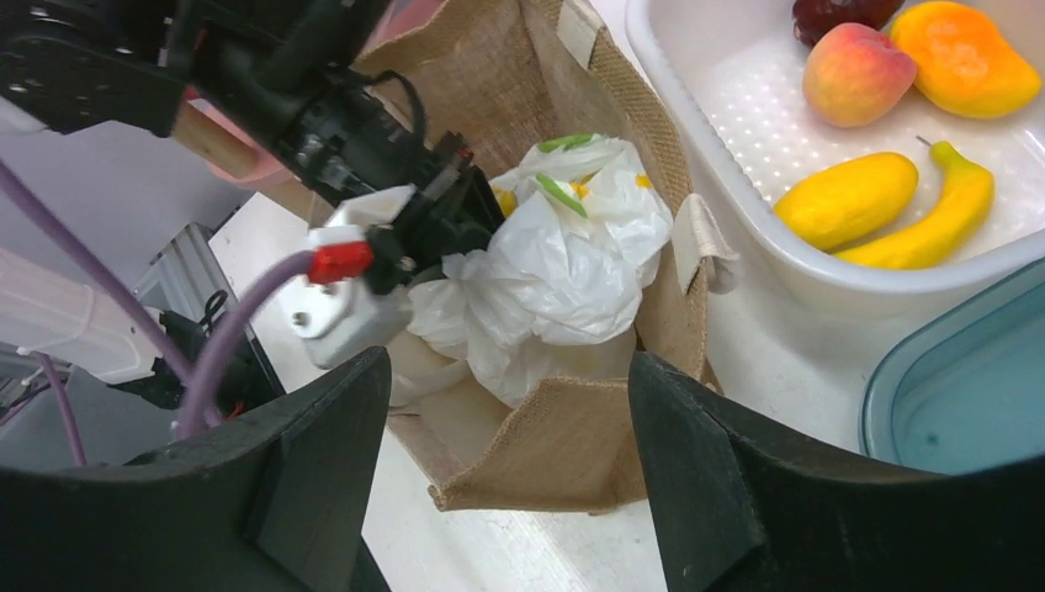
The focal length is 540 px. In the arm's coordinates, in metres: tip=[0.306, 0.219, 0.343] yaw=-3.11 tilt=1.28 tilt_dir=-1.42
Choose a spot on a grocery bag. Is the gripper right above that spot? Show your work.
Grocery bag: pixel (567, 258)
Going straight down, the gripper lands at: (663, 461)
Offset right in the image ≈ -0.013 m
Offset up in the image ≈ 0.085 m
Image right, in the arm's axes = (cos(yaw), sin(yaw)) = (cos(-3.11), sin(-3.11)) = (-1.000, -0.032)
Image up, in the arm's axes = (-sin(yaw), cos(yaw)) = (0.032, -1.000)
Move = offset right · image right + offset up · image up = -0.013 · (-1.000, -0.032) + 0.085 · (0.032, -1.000) = (0.016, -0.085) m
Target = tip + move = (0.306, 0.219) + (0.016, -0.085) = (0.322, 0.134) m
Length of the move = √(0.016² + (-0.085)²) = 0.086 m
Lined up (within 0.02 m)? 0.086 ≥ 0.02, so no
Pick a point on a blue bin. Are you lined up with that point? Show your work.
Blue bin: pixel (961, 395)
Going straight down, the gripper lands at: (663, 461)
Offset right in the image ≈ 0.216 m
Offset up in the image ≈ 0.038 m
Image right, in the arm's axes = (cos(yaw), sin(yaw)) = (cos(-3.11), sin(-3.11)) = (-1.000, -0.032)
Image up, in the arm's axes = (-sin(yaw), cos(yaw)) = (0.032, -1.000)
Move = offset right · image right + offset up · image up = 0.216 · (-1.000, -0.032) + 0.038 · (0.032, -1.000) = (-0.215, -0.045) m
Target = tip + move = (0.306, 0.219) + (-0.215, -0.045) = (0.091, 0.174) m
Length of the move = √((-0.215)² + (-0.045)²) = 0.220 m
Lined up (within 0.02 m)? 0.220 ≥ 0.02, so no
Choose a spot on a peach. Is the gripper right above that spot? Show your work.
Peach: pixel (857, 75)
Going straight down, the gripper lands at: (663, 461)
Offset right in the image ≈ 0.188 m
Offset up in the image ≈ 0.281 m
Image right, in the arm's axes = (cos(yaw), sin(yaw)) = (cos(-3.11), sin(-3.11)) = (-1.000, -0.032)
Image up, in the arm's axes = (-sin(yaw), cos(yaw)) = (0.032, -1.000)
Move = offset right · image right + offset up · image up = 0.188 · (-1.000, -0.032) + 0.281 · (0.032, -1.000) = (-0.179, -0.287) m
Target = tip + move = (0.306, 0.219) + (-0.179, -0.287) = (0.127, -0.068) m
Length of the move = √((-0.179)² + (-0.287)²) = 0.338 m
Lined up (within 0.02 m)? 0.338 ≥ 0.02, so no
